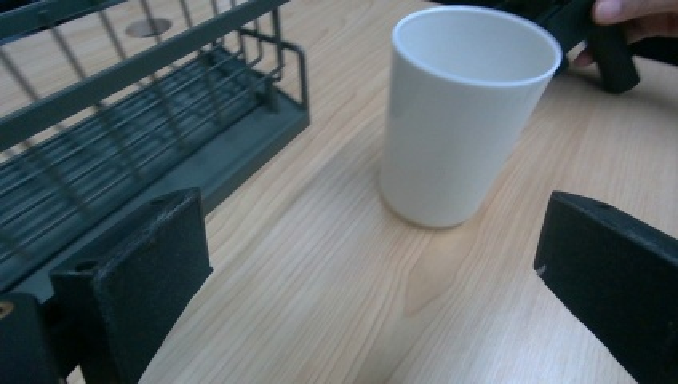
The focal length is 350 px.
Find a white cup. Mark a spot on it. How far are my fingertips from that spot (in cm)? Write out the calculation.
Where the fingertips would meet: pixel (368, 215), depth ≈ 11.4 cm
White cup: pixel (477, 58), depth ≈ 19.1 cm
Forward = object depth - fingertip depth = 19.1 - 11.4 = 7.7 cm
Right of the fingertips ≈ 6.7 cm
Down from the fingertips ≈ -8.2 cm
Distance = sqrt(forward^2 + right^2 + down^2) = sqrt(7.7^2 + 6.7^2 + (-8.2)^2) = 13.1 cm
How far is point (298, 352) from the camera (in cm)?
16.5
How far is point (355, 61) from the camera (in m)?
0.338
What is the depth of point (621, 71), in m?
0.289
